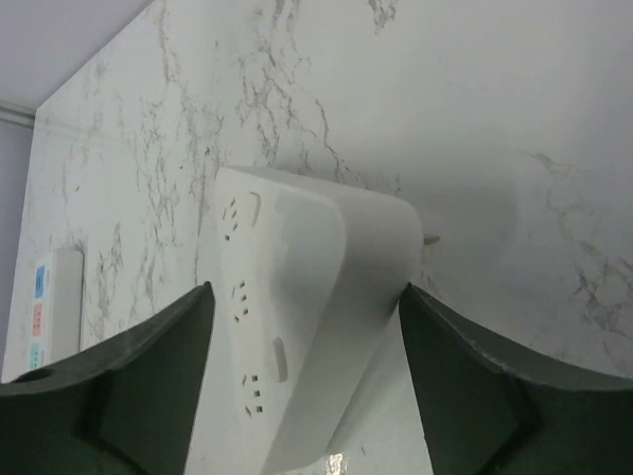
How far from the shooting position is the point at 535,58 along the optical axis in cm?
14.8

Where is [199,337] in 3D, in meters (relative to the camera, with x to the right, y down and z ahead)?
(-0.037, 0.032, 0.131)

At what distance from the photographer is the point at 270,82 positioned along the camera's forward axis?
0.835 feet

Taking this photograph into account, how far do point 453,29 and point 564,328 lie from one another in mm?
125

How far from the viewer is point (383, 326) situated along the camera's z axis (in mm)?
148

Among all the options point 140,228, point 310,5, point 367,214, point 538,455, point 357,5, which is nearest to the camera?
point 538,455

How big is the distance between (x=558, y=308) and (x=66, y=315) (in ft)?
1.492

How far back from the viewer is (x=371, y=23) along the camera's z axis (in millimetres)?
204

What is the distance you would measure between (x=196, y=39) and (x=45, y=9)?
0.760 ft

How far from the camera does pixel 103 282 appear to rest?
0.407 meters

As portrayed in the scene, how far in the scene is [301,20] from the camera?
0.241 m

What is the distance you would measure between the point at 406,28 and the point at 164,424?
184 millimetres

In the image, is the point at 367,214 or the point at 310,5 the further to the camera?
the point at 310,5

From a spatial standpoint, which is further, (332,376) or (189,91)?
(189,91)

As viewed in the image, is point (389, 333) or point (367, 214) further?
point (389, 333)

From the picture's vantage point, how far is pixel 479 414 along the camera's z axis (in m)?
0.081

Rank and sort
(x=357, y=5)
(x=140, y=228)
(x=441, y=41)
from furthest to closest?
(x=140, y=228)
(x=357, y=5)
(x=441, y=41)

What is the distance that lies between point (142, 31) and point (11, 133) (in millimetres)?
482

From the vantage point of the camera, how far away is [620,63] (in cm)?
13.0

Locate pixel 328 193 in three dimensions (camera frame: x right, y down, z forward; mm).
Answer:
(4, -15, 145)

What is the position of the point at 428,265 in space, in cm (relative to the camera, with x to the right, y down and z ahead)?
(4.5, 1.1, 16.8)

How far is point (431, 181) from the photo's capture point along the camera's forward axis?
0.172 m

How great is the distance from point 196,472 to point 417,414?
0.172 metres
